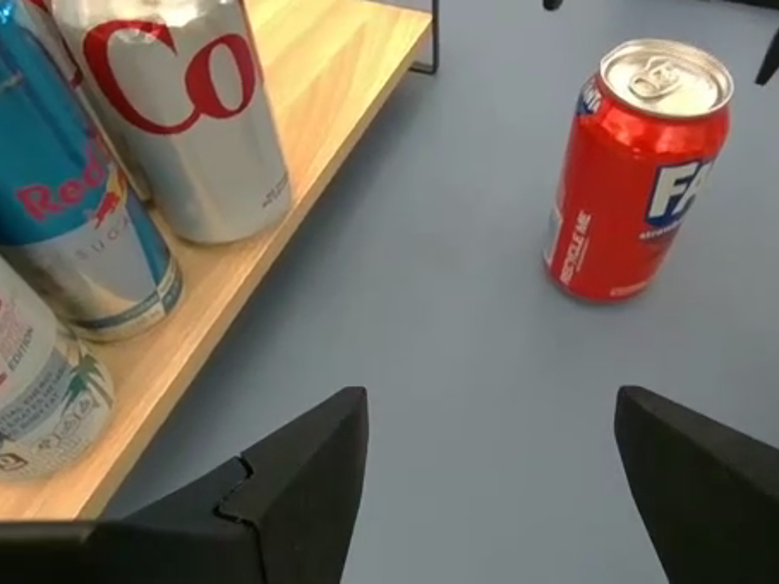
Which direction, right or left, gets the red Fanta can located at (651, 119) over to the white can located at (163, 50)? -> left
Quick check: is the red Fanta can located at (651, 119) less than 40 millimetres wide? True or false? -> false
